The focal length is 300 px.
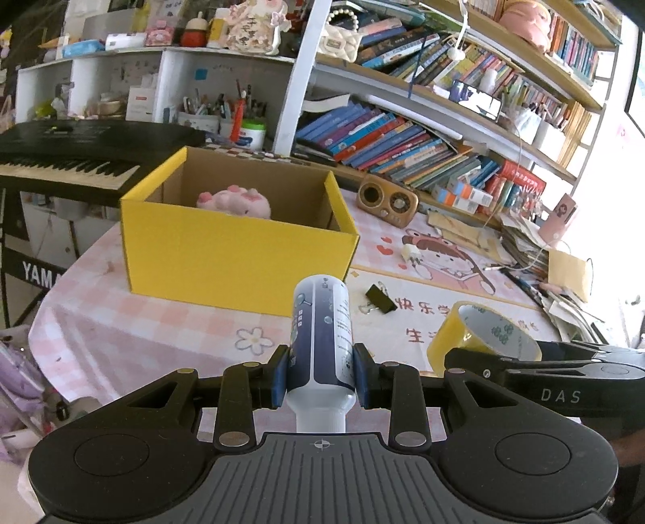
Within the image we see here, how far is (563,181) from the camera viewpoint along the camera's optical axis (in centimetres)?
78.3

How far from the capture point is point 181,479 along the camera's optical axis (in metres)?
0.044

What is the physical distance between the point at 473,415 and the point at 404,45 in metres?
0.829

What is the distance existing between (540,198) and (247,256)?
102.4 cm

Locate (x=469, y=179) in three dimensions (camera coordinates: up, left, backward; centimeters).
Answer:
(30.5, -44.9, -81.9)

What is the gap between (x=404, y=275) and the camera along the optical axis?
0.489m

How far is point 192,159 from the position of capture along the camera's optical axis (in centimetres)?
40.3

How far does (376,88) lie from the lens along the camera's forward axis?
0.753 meters

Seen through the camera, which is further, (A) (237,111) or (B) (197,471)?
(A) (237,111)

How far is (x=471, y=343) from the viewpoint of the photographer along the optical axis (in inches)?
6.86

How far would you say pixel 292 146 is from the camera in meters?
0.736

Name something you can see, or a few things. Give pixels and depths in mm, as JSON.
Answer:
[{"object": "yellow box", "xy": [238, 250], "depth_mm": 275}, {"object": "bottle", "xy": [322, 339], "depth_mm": 130}]

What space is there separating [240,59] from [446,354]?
1049 mm

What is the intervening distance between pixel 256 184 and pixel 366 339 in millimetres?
282

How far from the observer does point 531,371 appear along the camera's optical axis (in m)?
0.125

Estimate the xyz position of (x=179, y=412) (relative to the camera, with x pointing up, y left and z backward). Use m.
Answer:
(-0.035, 0.038, -0.067)

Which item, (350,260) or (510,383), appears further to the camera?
(350,260)

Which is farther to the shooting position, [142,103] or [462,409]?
[142,103]
